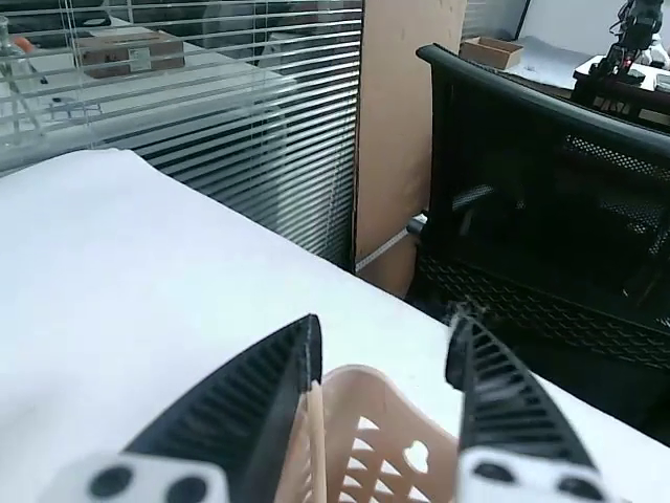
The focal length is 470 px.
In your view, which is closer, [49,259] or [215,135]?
[49,259]

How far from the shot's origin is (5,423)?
31.2cm

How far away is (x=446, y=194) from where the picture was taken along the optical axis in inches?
27.26

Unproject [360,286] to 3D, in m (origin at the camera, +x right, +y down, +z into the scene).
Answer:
(0.015, 0.034, 0.466)

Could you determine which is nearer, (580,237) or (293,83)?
(580,237)

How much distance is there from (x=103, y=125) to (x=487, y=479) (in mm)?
765

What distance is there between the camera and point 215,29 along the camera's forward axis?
0.81m

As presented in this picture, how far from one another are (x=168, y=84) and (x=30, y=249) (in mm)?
422

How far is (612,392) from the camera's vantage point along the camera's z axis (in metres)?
0.68

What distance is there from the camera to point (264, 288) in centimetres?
44.9

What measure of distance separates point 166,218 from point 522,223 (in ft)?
1.49

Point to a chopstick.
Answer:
[312, 445]

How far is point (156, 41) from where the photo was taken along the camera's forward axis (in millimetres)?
729

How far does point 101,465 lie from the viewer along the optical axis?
0.246 ft

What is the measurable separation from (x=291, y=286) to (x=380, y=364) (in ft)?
0.39

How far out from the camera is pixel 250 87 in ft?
2.97

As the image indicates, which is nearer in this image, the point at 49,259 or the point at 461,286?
the point at 49,259

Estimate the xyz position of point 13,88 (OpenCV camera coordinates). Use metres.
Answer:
(-0.414, -0.203, 0.586)
